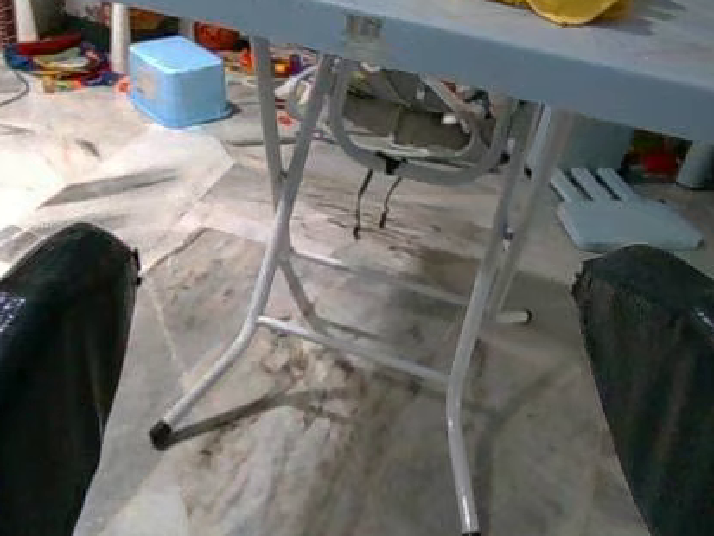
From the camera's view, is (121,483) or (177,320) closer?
(121,483)

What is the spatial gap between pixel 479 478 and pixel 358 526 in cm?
21.8

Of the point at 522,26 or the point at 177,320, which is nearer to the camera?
the point at 522,26

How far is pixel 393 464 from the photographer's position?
109.7 centimetres

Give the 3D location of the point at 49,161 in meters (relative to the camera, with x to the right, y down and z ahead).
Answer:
(-0.760, -0.261, 1.687)

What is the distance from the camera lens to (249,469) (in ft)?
3.429

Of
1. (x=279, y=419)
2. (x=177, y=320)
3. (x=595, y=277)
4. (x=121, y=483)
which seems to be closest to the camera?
(x=595, y=277)

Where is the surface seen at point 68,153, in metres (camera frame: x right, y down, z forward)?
(-0.735, -0.291, 1.743)

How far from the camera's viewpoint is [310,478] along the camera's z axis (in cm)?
104.9

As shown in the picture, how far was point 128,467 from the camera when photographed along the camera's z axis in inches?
39.76

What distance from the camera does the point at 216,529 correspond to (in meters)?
0.955

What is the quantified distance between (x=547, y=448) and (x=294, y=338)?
0.468m

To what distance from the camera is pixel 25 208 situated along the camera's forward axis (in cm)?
150.8

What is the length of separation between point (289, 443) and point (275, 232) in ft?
1.072

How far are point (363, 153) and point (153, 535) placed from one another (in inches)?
24.31

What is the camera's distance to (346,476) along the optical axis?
1.063 meters

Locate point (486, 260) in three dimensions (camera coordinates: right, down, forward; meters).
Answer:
(0.184, -0.011, 1.036)

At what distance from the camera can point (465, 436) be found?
1.173 m

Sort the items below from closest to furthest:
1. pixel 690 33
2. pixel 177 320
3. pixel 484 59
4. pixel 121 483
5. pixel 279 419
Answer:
pixel 484 59 < pixel 690 33 < pixel 121 483 < pixel 279 419 < pixel 177 320

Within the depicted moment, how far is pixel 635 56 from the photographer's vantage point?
0.531 meters

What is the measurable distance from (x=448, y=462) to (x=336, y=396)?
21.1 centimetres

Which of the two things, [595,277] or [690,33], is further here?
[690,33]

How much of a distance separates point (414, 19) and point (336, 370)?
0.808m
